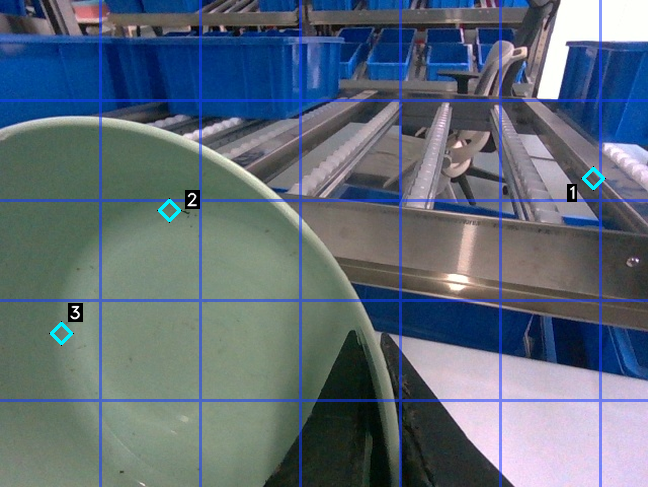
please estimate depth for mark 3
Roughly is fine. The camera is separated from mark 3 by 13 cm.
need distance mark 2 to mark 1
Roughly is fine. Measured point to point, mark 2 and mark 1 are 61 cm apart.
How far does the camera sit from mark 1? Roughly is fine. The z-distance from the camera to mark 1 is 56 cm.
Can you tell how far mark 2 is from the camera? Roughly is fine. Relative to the camera, mark 2 sits at a depth of 11 cm.
